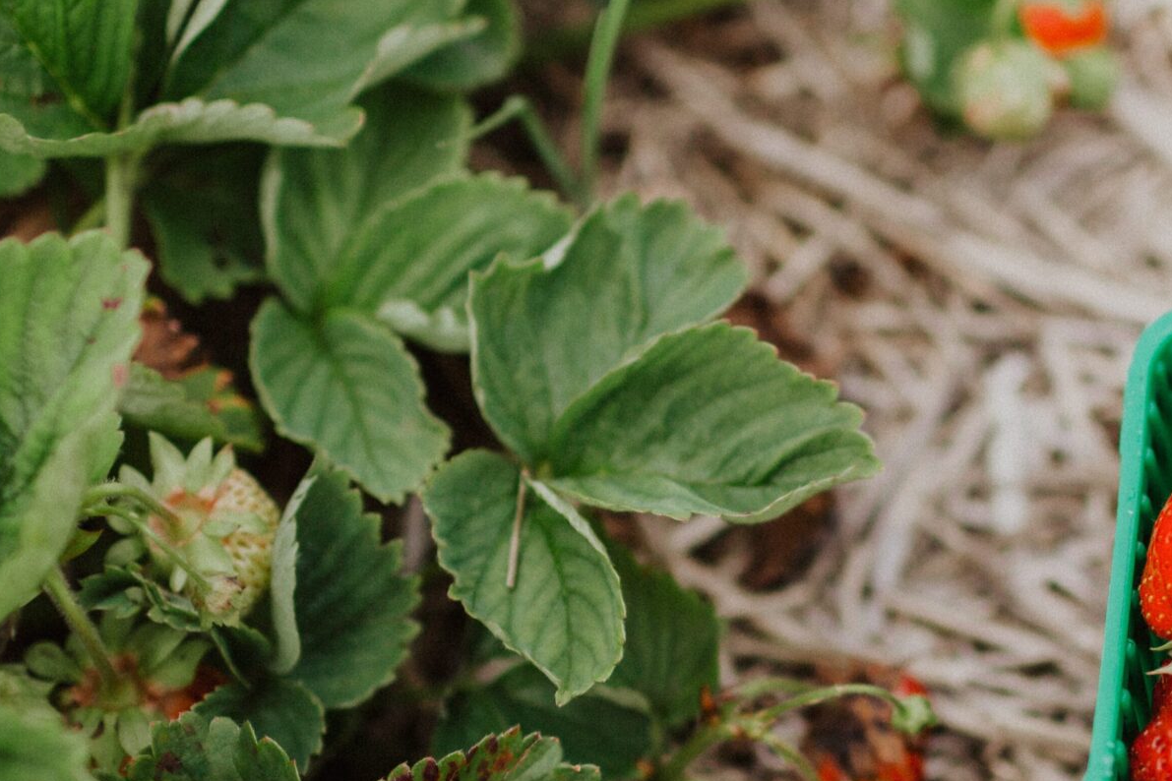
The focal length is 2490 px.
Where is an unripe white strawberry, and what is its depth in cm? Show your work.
Location: (204, 526)
Endpoints: (154, 435), (249, 609)
Apparent size = √((249 - 154)² + (609 - 435)²) = 198 px
Actual size ≈ 3.0 cm
Distance = focal length × actual size / apparent size = 2490 × 3.0 / 198 = 37.7 cm
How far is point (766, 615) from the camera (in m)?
0.47
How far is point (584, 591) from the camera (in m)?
0.39
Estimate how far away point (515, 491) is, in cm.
40.6
